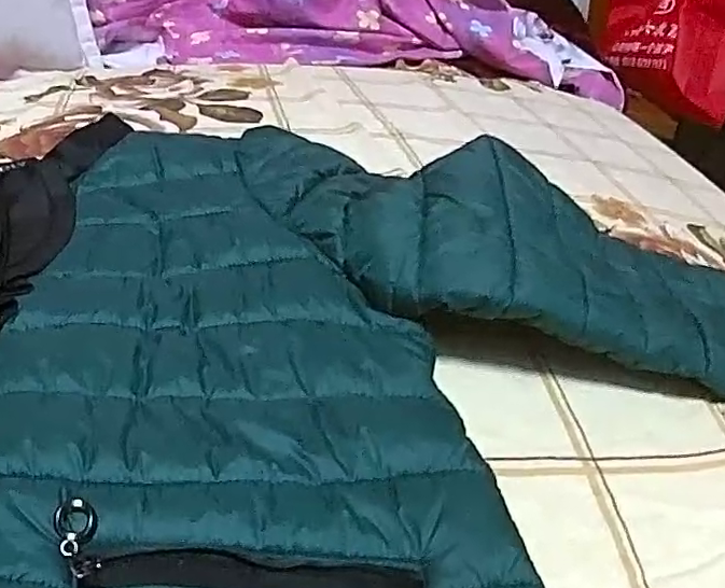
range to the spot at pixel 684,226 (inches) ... 22.3
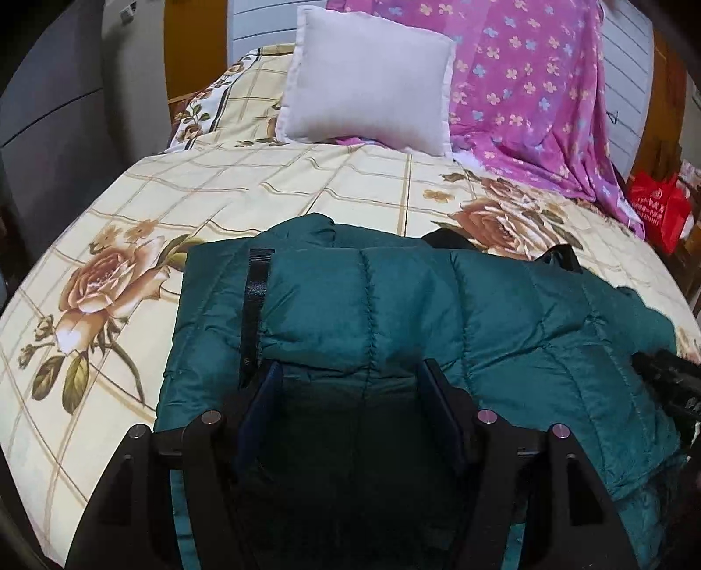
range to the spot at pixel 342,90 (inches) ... 17.8
